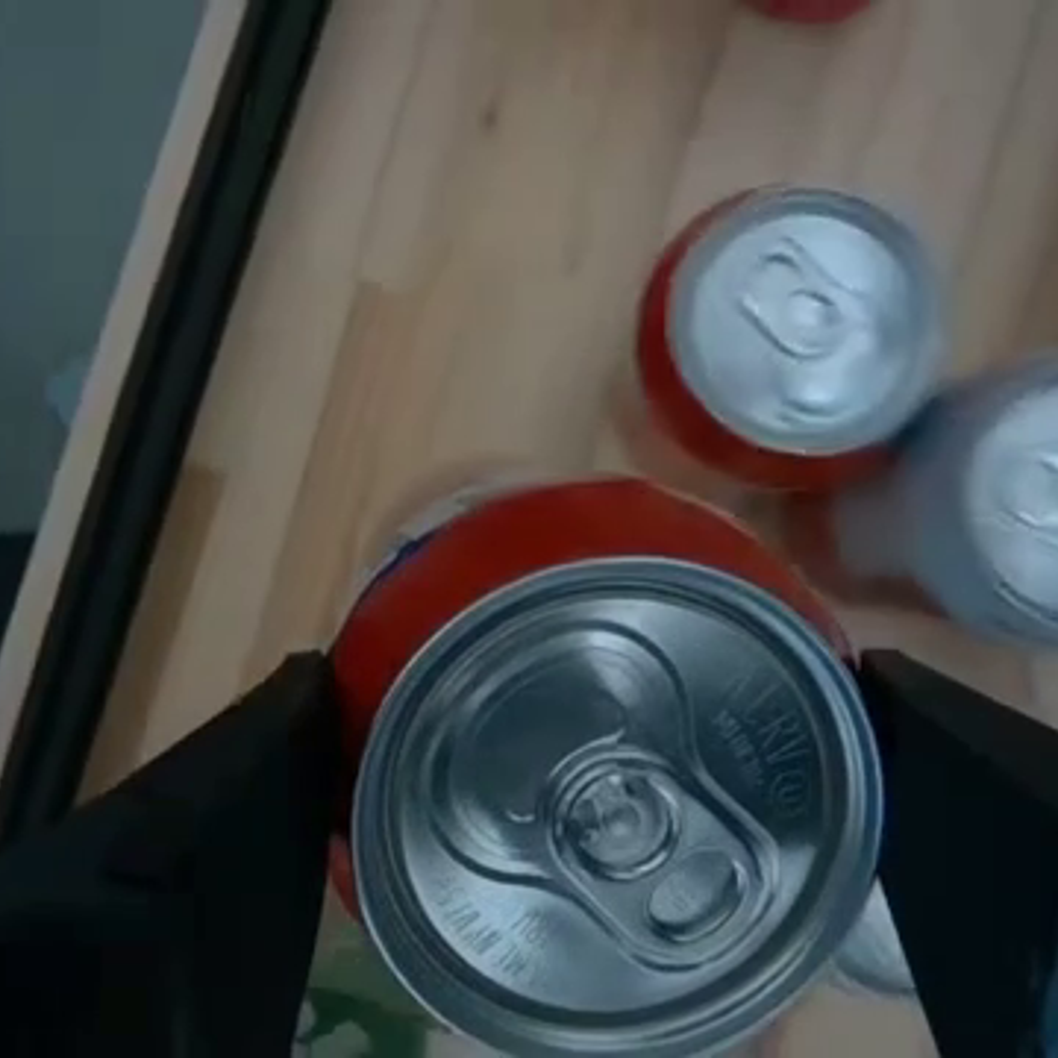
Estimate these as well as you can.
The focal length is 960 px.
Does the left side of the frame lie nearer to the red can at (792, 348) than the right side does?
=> no
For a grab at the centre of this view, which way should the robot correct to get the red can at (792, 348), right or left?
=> right
